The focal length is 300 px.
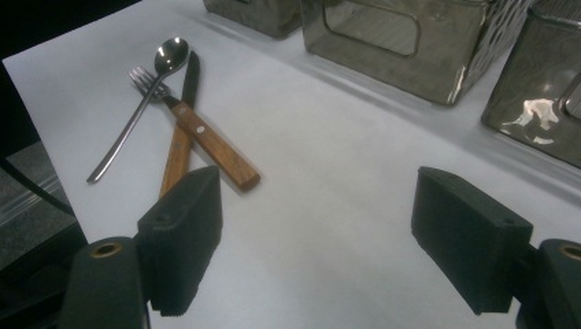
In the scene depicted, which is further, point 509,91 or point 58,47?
point 58,47

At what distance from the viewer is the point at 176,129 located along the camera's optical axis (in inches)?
9.31

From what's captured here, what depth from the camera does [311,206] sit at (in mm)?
187

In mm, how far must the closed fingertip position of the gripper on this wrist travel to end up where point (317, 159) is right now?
98

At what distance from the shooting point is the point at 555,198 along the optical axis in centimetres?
16.6

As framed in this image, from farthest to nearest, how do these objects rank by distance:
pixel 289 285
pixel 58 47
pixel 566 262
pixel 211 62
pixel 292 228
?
pixel 58 47 > pixel 211 62 > pixel 292 228 > pixel 289 285 > pixel 566 262

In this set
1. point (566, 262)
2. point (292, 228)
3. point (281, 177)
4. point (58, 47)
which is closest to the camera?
point (566, 262)

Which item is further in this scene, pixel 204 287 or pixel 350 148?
pixel 350 148

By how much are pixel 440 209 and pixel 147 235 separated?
0.252ft

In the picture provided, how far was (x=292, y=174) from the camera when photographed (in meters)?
0.204

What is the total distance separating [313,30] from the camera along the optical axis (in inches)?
10.49

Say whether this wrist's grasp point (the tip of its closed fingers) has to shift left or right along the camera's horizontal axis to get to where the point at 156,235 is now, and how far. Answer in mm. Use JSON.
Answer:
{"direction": "left", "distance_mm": 37}

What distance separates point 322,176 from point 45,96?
31.8 cm

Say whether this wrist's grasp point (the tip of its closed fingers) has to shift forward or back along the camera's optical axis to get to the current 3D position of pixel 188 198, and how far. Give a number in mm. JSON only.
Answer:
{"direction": "back", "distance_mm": 35}

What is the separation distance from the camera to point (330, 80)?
26.1 cm

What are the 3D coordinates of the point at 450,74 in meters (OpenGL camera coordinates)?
(0.107, 0.060, -0.198)

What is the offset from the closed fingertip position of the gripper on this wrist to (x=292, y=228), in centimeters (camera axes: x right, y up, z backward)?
(-0.7, -3.2, -6.7)

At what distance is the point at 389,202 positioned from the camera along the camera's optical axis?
0.592ft

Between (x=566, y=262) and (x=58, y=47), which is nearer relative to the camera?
(x=566, y=262)

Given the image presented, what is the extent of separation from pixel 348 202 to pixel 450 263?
0.340 ft

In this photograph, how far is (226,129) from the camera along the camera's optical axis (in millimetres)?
242

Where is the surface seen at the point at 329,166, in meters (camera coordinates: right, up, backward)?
(0.027, -0.001, -0.204)

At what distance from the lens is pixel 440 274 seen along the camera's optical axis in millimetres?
151

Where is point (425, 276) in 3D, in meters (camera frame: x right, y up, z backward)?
(0.069, -0.057, -0.152)

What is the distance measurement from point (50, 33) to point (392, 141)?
1081 millimetres

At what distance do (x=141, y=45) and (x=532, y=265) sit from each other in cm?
40.8

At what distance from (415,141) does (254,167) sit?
11.4 centimetres
